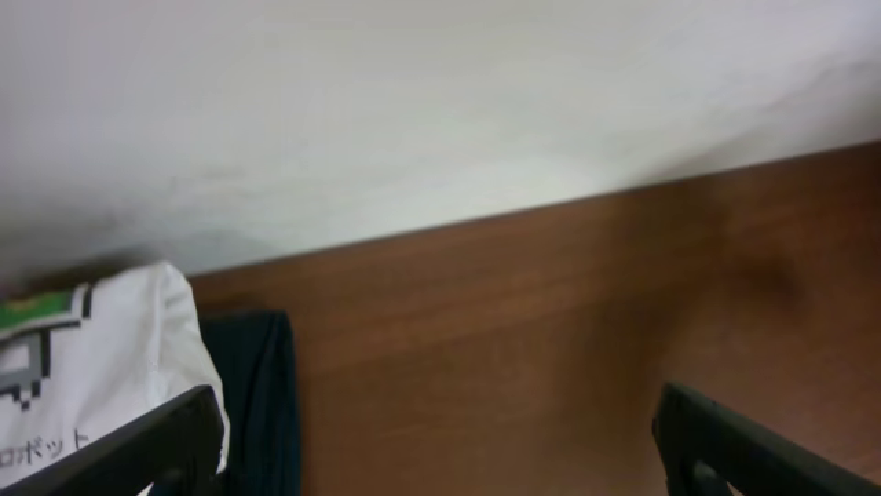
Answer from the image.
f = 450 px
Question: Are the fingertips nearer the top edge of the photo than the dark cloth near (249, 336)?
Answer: No.

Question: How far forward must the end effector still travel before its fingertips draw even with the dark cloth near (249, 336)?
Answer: 294 mm.

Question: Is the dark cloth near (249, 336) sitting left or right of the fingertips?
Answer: Left.

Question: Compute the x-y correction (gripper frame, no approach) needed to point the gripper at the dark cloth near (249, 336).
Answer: Left by 195 mm and down by 206 mm.

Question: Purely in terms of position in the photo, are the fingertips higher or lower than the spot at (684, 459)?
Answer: Higher.

